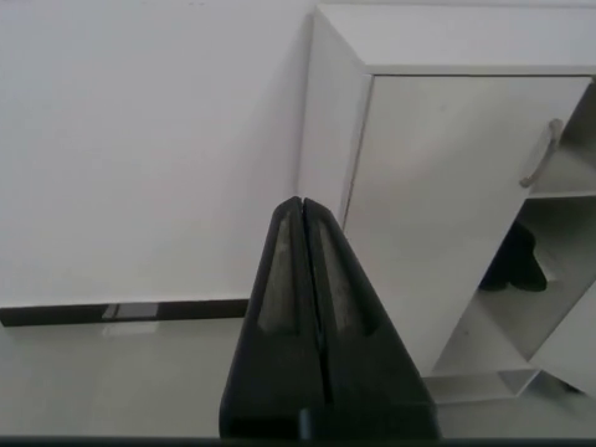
> Point to a shelf.
(x=575, y=190)
> distance from camera to the spot at (x=467, y=37) (inches)?
Roughly 19.3 inches
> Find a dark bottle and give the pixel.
Can't see any dark bottle
> Locate the cabinet and estimate the distance from the camera (inches).
(x=494, y=36), 19.7 inches
> What is the distance between the camera and the spot at (x=20, y=334) (inches)?
Roughly 37.0 inches
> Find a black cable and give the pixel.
Not in view
